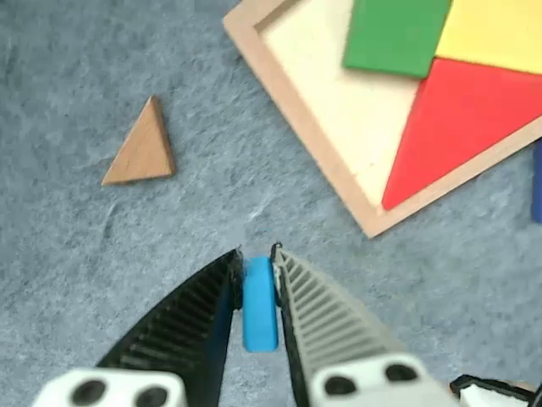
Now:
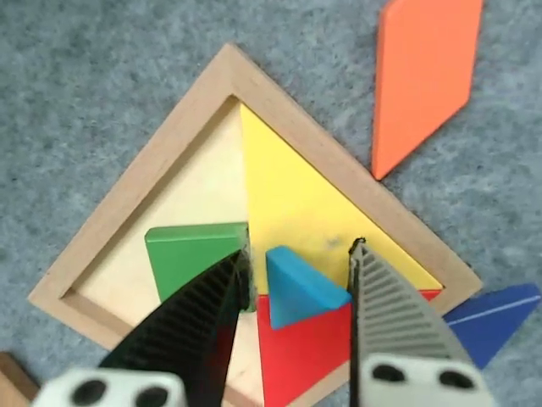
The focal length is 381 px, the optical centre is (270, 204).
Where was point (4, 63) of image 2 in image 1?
out of view
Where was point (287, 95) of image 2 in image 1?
out of view
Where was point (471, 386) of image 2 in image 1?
on the gripper
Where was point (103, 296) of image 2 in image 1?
[277, 49]
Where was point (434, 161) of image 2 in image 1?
out of view
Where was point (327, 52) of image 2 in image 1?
out of view
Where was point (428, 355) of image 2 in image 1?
on the gripper
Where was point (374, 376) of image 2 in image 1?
on the gripper
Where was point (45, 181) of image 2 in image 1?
out of view
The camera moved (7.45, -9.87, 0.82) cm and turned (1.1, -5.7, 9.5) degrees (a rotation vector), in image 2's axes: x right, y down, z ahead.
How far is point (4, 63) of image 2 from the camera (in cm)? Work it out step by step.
In image 1: out of view, so can't triangulate
Estimated depth ≈ 11.7 cm
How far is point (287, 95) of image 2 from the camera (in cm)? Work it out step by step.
In image 1: out of view, so can't triangulate
Estimated depth ≈ 11.5 cm
